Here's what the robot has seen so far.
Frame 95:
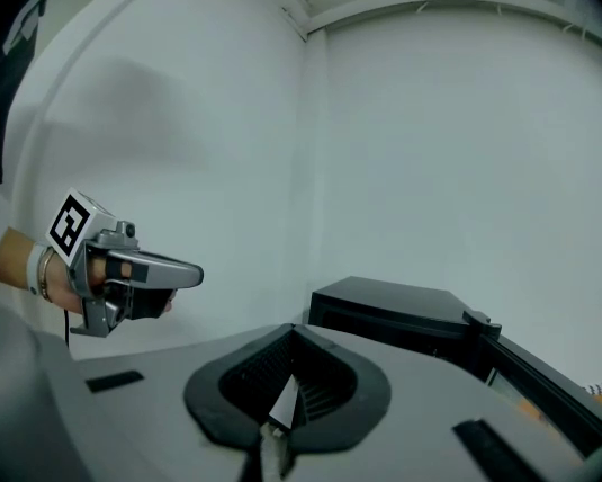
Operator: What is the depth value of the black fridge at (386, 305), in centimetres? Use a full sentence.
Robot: The black fridge at (386, 305) appears at a camera distance of 32.7 cm.
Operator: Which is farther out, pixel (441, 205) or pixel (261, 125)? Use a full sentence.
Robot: Checking pixel (441, 205) against pixel (261, 125), the farther from the camera turns out to be pixel (261, 125).
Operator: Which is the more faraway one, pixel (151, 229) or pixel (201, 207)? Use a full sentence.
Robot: Of pixel (151, 229) and pixel (201, 207), the more remote from the camera is pixel (201, 207).
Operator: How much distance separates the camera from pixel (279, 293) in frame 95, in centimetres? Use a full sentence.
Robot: The depth at pixel (279, 293) in frame 95 is 80.0 cm.
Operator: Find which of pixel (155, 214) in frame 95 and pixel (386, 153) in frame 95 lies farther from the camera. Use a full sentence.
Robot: Between pixel (386, 153) in frame 95 and pixel (155, 214) in frame 95, the one that lies farther from the camera is pixel (386, 153) in frame 95.
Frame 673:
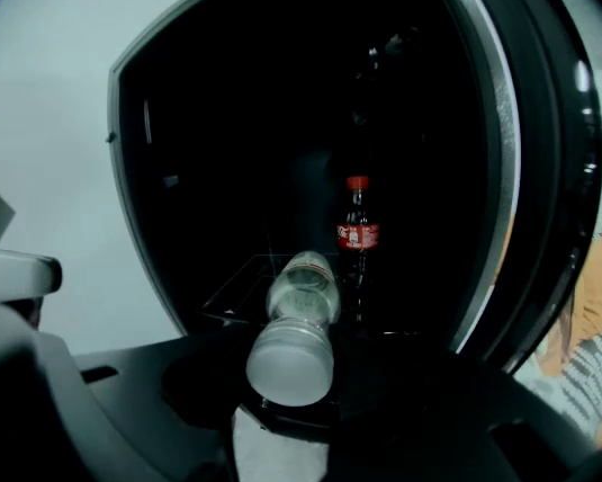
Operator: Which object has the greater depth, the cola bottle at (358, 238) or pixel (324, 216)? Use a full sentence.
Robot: Between the cola bottle at (358, 238) and pixel (324, 216), the object deeper in the scene is pixel (324, 216).
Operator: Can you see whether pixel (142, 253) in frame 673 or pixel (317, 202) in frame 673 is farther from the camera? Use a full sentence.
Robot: Of pixel (142, 253) in frame 673 and pixel (317, 202) in frame 673, the camera is farther from pixel (317, 202) in frame 673.
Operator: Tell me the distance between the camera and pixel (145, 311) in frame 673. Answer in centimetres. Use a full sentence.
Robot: From the lens, pixel (145, 311) in frame 673 is about 40.0 cm away.
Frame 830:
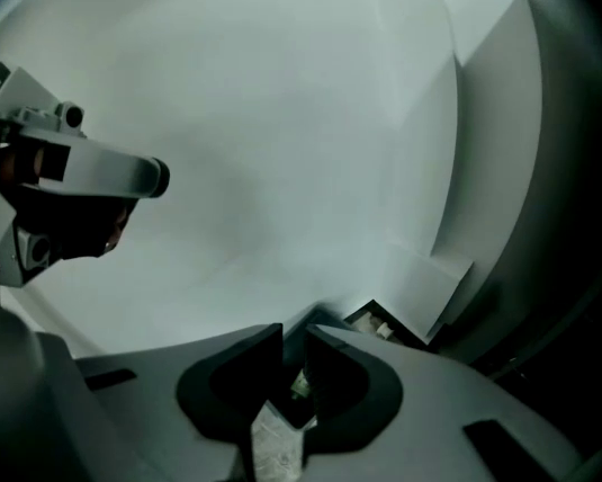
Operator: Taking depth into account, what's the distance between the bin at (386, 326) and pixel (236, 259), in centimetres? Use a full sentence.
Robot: The real-world distance between the bin at (386, 326) and pixel (236, 259) is approximately 63.6 cm.
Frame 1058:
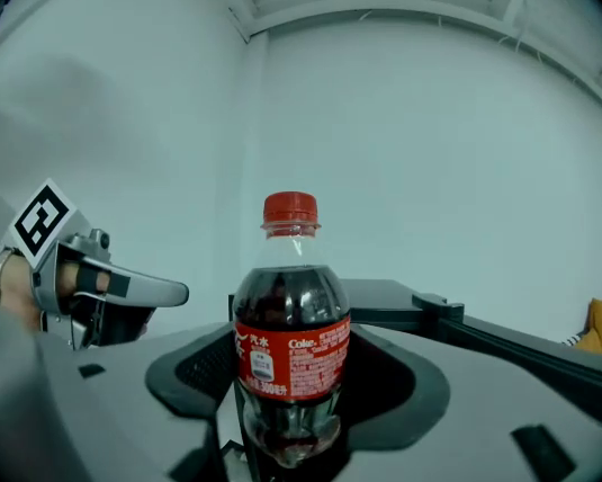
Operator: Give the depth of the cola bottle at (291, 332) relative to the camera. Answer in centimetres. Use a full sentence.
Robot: Seen from the camera, the cola bottle at (291, 332) lies at a depth of 5.8 cm.
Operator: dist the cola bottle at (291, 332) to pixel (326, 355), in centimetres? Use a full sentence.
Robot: The Euclidean distance from the cola bottle at (291, 332) to pixel (326, 355) measures 2.0 cm.
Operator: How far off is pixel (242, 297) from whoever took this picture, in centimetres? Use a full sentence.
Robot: From where the picture was taken, pixel (242, 297) is about 7.2 cm away.
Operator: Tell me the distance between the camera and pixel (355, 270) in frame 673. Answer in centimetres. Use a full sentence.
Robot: The picture puts pixel (355, 270) in frame 673 at a depth of 23.3 cm.
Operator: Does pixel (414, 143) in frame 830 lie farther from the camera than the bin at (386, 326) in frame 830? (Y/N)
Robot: N
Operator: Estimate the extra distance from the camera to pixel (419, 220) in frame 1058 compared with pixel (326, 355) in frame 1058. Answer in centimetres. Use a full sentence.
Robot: From the camera, pixel (419, 220) in frame 1058 is more distant than pixel (326, 355) in frame 1058 by 46.6 cm.
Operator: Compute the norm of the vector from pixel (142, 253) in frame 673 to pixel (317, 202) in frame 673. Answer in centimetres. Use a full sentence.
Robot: The direct distance between pixel (142, 253) in frame 673 and pixel (317, 202) in frame 673 works out to 34.2 cm.
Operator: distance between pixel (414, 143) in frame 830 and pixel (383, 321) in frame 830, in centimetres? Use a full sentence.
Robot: The distance of pixel (414, 143) in frame 830 from pixel (383, 321) in frame 830 is about 65.0 cm.
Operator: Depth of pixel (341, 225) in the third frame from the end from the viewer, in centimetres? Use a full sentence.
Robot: Pixel (341, 225) in the third frame from the end appears at a camera distance of 22.3 cm.
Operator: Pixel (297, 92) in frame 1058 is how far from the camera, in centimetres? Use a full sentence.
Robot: Along the camera's viewing axis, pixel (297, 92) in frame 1058 is 68.9 cm out.
